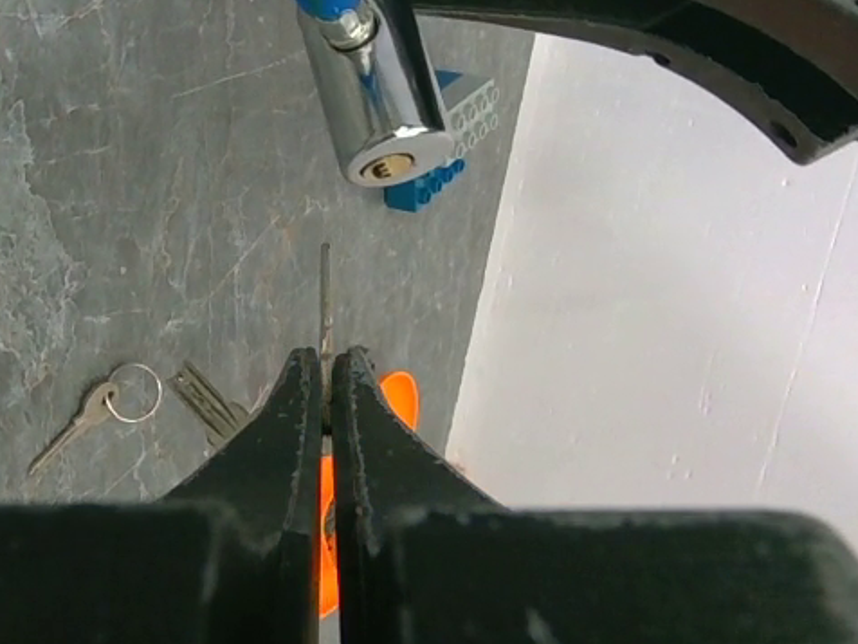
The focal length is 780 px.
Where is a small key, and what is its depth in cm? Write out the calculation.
Pixel: (94, 414)
Edge pixels: (28, 476), (116, 388)
Apparent size = √((116 − 28)² + (476 − 388)²) = 124 px
Real size ≈ 4.4 cm
Distance = focal length × real size / apparent size = 780 × 4.4 / 124 = 27.7 cm
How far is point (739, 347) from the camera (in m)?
0.580
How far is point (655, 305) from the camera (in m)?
0.607
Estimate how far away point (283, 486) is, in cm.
8.2
